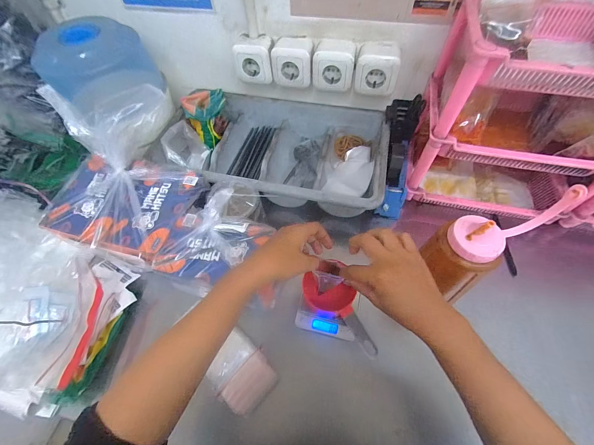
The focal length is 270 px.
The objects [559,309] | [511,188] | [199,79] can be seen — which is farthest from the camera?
[199,79]

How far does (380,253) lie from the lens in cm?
30.8

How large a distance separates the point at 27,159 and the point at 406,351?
0.846 m

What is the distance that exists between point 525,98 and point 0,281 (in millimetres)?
990

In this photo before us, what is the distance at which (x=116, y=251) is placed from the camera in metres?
0.444

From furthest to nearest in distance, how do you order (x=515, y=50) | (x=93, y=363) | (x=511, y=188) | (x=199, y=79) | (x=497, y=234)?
(x=199, y=79) → (x=511, y=188) → (x=93, y=363) → (x=515, y=50) → (x=497, y=234)

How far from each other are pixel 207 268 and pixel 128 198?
197 mm

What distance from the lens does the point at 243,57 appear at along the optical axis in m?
0.555

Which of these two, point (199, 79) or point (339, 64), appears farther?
point (199, 79)

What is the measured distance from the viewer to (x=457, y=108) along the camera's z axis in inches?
15.55

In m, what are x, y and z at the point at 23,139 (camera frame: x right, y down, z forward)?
(-0.540, -0.164, 0.535)

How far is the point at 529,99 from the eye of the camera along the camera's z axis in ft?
1.622

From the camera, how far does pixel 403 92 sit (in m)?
0.585

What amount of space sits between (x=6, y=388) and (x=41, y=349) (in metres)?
0.066

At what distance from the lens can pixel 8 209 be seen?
501mm

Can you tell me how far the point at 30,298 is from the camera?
0.460 m

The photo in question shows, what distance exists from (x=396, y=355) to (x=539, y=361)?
0.238 metres

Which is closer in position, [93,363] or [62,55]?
[93,363]

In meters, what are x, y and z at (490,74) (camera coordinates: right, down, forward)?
(0.252, -0.193, 0.352)

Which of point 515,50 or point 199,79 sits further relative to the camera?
point 199,79

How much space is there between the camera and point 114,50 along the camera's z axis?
0.503 meters

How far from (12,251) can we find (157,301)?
0.261m

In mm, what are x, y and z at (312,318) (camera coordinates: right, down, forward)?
(28, 168, 473)
